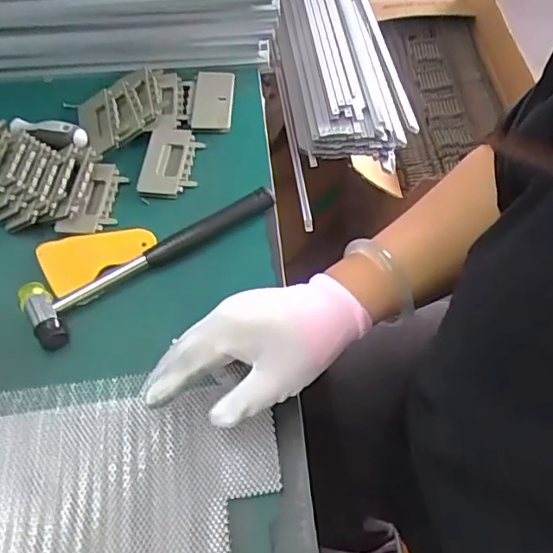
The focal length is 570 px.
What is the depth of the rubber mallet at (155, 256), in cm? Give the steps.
Edges: (28, 320), (273, 205)
Real span across the line of sight ≈ 24.6 cm
Apparent span = √((273 - 28)² + (320 - 205)²) = 271 px
Distance from the camera = focal length · real span / apparent span = 570 · 24.6 / 271 = 51.7 cm
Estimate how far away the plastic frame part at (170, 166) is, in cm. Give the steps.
Edges: (178, 129), (164, 197)
Real span across the line of sight ≈ 7.2 cm
Apparent span = √((178 - 164)² + (197 - 129)²) = 69 px
Distance from the camera = focal length · real span / apparent span = 570 · 7.2 / 69 = 59.5 cm
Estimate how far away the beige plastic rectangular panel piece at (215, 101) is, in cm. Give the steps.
Edges: (212, 71), (212, 130)
Real span across the line of sight ≈ 6.6 cm
Apparent span = 130 - 71 = 59 px
Distance from the camera = focal length · real span / apparent span = 570 · 6.6 / 59 = 63.8 cm
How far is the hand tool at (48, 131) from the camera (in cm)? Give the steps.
Edges: (10, 130), (87, 135)
Real span across the line of sight ≈ 8.1 cm
Apparent span = √((87 - 10)² + (135 - 130)²) = 77 px
Distance from the camera = focal length · real span / apparent span = 570 · 8.1 / 77 = 60.0 cm
